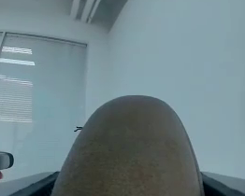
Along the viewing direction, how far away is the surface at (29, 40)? The camera is 158.0 centimeters from the surface at (29, 40).
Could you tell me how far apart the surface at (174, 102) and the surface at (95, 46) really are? My estimate is 155.1 centimeters.
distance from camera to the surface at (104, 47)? Around 195.3 centimeters.
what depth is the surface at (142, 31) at The depth is 111.4 centimeters.
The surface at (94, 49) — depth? Depth: 189.1 centimeters.
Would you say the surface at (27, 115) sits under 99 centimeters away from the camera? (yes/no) No
